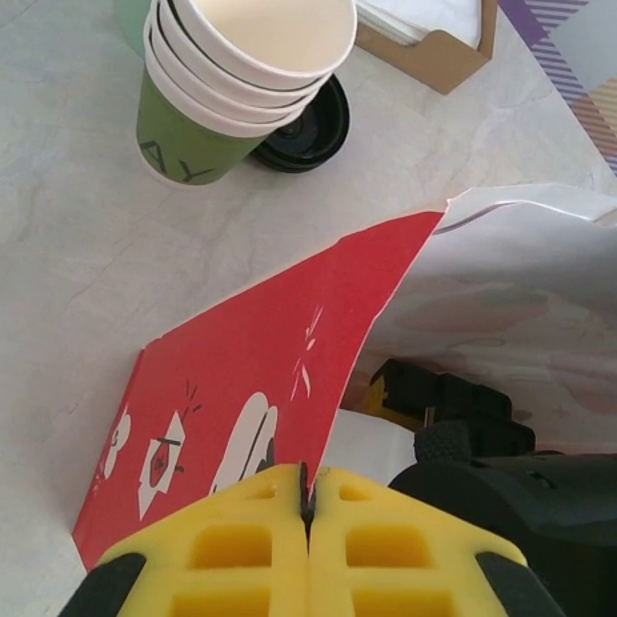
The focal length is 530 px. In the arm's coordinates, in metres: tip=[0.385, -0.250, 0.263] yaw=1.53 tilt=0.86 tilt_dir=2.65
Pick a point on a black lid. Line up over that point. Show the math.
Black lid: pixel (303, 144)
Spot straight below the gripper: (115, 471)
Error right in the image ≈ 0.108 m
Error up in the image ≈ 0.230 m
Image right, in the arm's axes = (cos(yaw), sin(yaw)) = (cos(1.53), sin(1.53)) = (0.041, 0.999)
Image up, in the arm's axes = (-sin(yaw), cos(yaw)) = (-0.999, 0.041)
Move = error right × image right + error up × image up = 0.108 × (0.041, 0.999) + 0.230 × (-0.999, 0.041) = (-0.225, 0.117) m
Goal = tip + move = (0.385, -0.250) + (-0.225, 0.117) = (0.160, -0.133) m
Length of the move = √((-0.225)² + 0.117²) = 0.254 m
Lined up already (within 0.02 m)? 0.254 ≥ 0.02, so no
